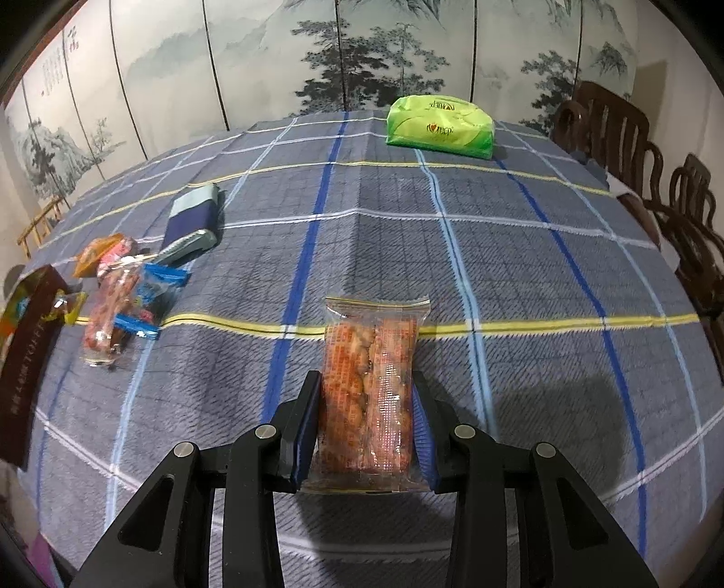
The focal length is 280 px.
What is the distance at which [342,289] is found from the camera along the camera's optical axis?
169 millimetres

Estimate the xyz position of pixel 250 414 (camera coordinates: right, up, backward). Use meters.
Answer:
(-0.056, -0.054, -0.123)

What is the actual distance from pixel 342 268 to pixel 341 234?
3.7 cm

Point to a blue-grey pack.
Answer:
[190,217]

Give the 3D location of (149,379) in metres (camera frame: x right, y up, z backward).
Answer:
(-0.136, -0.046, -0.134)

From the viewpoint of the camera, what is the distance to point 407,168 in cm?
27.1

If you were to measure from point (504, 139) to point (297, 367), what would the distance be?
1.529 ft

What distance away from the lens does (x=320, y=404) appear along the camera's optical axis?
0.11m

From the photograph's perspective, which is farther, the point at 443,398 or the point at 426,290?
the point at 426,290

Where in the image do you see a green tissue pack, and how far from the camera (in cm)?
[439,126], 27.6 cm

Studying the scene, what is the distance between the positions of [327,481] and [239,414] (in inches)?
2.34

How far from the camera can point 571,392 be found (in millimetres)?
117

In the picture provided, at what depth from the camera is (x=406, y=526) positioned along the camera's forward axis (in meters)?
0.09

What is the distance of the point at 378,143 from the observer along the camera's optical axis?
1.072 feet

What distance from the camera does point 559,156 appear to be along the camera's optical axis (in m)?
0.34

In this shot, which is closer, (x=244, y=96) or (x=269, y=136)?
(x=269, y=136)

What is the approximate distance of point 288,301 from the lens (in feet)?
0.55

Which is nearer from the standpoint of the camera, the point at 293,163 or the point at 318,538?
the point at 318,538

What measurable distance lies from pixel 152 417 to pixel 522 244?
28.3cm
